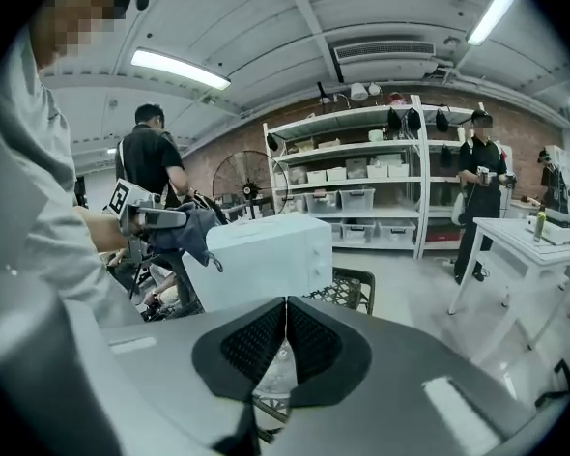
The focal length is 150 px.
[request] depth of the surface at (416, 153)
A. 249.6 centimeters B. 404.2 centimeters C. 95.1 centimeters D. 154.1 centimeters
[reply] D
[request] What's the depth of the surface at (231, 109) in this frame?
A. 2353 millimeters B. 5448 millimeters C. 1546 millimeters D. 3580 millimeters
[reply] A
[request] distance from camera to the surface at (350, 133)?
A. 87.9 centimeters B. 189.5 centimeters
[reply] B
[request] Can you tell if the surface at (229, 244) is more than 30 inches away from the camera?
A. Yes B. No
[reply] B
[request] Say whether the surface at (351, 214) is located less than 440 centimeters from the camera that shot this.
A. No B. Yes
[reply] B
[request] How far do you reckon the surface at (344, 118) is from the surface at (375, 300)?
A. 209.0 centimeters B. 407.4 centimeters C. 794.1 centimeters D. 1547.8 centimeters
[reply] A
